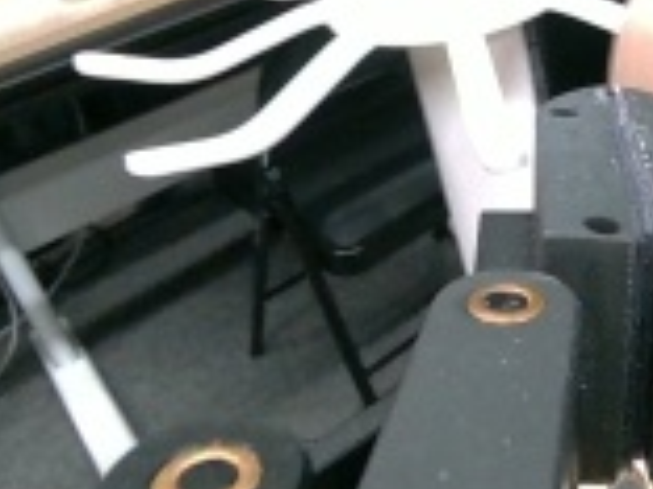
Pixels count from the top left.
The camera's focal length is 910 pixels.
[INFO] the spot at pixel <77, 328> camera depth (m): 1.95
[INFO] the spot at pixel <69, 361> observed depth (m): 1.79
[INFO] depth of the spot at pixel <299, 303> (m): 1.83
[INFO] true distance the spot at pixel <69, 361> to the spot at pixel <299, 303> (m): 0.41
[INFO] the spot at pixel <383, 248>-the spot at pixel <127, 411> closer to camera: spot at pixel <383, 248>
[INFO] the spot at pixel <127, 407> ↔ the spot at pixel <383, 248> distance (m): 0.68
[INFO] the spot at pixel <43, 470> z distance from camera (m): 1.66
